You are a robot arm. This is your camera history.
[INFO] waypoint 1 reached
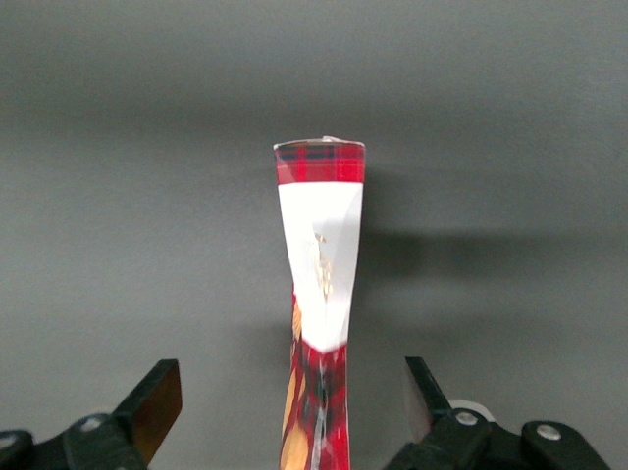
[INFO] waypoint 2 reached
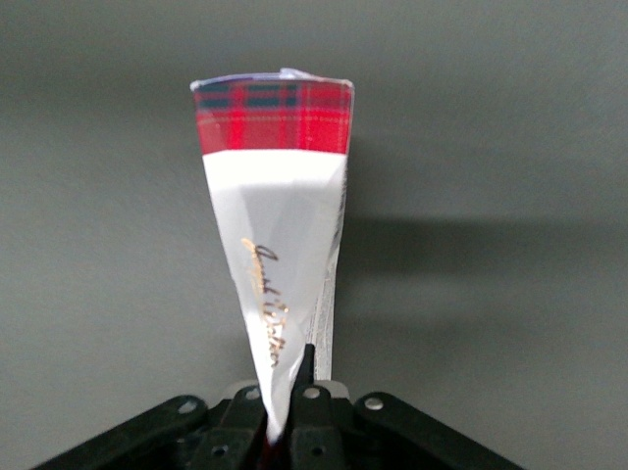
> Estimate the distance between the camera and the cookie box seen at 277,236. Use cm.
It's roughly 9.9cm from the lens.
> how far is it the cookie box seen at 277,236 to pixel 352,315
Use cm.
That's roughly 12.5cm.
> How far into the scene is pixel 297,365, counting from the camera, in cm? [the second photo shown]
That's 10.7cm.
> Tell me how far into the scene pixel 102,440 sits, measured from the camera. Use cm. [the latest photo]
About 9.5cm from the camera.
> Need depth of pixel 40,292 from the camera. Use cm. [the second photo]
Its depth is about 21.4cm.
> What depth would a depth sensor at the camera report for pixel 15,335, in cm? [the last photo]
21.7cm.
